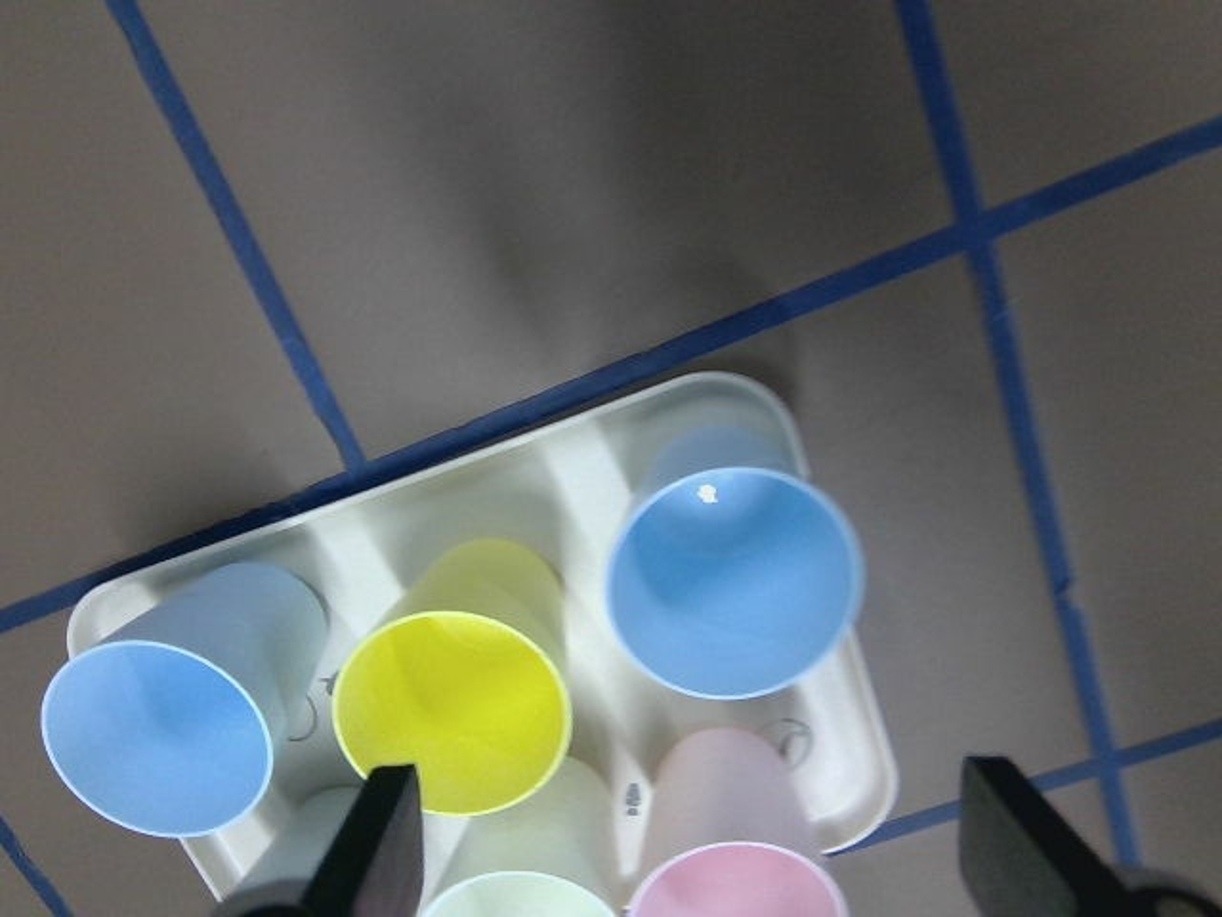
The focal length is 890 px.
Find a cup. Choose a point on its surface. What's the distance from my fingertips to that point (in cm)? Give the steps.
Where the fingertips would meet: pixel (685, 779), depth ≈ 16.0 cm
Cup: pixel (167, 717), depth ≈ 29.6 cm
Forward = object depth − fingertip depth = 29.6 − 16.0 = 13.6 cm
Right of the fingertips ≈ -16.3 cm
Down from the fingertips ≈ 2.8 cm
Total distance = √(forward² + right² + down²) = √(13.6² + (-16.3)² + 2.8²) = 21.4 cm
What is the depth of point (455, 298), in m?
0.322
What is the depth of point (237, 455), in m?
0.344
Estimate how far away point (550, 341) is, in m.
0.325
